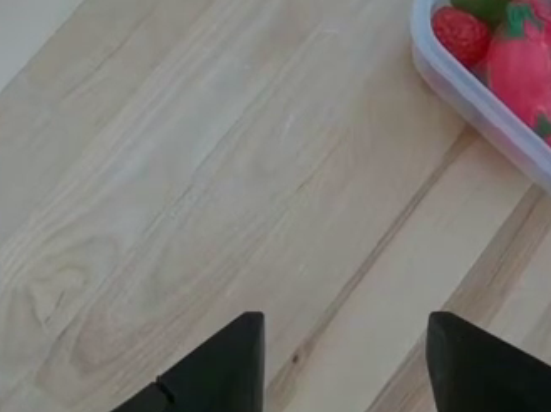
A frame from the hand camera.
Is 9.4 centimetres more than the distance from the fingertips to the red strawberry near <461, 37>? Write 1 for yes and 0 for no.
0
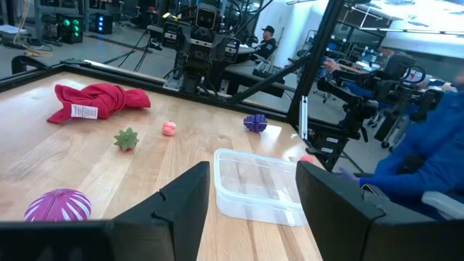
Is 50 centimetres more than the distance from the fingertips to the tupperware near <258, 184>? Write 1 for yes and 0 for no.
1
